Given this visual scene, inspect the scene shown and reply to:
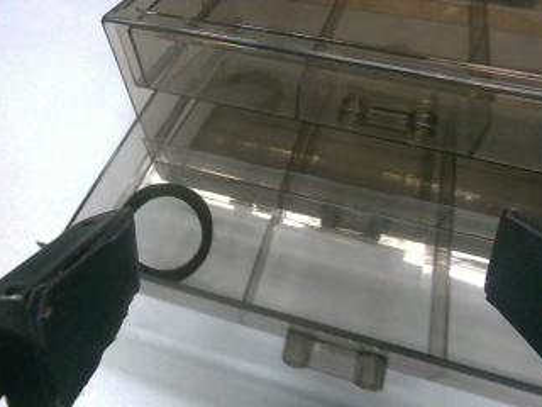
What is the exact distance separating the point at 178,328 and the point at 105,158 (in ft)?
0.418

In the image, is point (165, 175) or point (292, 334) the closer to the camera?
point (292, 334)

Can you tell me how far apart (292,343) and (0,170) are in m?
0.222

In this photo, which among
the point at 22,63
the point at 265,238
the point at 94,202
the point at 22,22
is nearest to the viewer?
the point at 94,202

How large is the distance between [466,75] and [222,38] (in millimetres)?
87

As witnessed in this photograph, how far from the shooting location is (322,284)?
0.190 meters

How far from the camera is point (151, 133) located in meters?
0.185

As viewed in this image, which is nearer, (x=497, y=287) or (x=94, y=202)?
(x=497, y=287)

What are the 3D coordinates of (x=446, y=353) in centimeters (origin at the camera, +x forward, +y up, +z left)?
(16.9, -6.9, -8.1)

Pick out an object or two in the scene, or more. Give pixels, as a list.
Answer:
- ring (170, 231)

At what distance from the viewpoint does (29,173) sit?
23.4 centimetres

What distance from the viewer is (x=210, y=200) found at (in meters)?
0.220

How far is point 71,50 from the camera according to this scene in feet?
1.032

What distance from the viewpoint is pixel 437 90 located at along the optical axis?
126 millimetres

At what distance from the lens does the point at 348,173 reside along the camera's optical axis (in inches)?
8.99

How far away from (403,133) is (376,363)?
0.082m

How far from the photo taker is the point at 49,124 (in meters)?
0.261

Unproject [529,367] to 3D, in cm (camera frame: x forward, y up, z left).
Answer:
(16.5, -7.4, -11.7)
